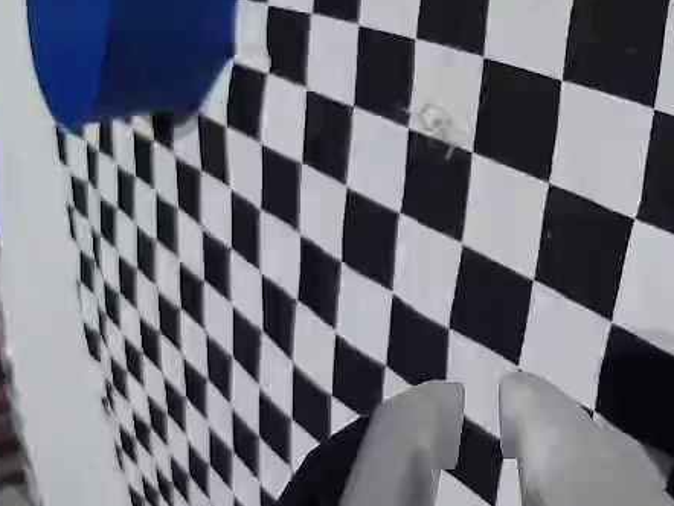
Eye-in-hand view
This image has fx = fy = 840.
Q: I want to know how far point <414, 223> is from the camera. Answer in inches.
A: 7.3
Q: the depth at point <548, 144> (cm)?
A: 15.0
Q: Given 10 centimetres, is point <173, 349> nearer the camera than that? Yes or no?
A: no
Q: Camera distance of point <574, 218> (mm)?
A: 149
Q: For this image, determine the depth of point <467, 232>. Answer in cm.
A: 17.3
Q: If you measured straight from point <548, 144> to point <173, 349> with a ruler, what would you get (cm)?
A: 20.9
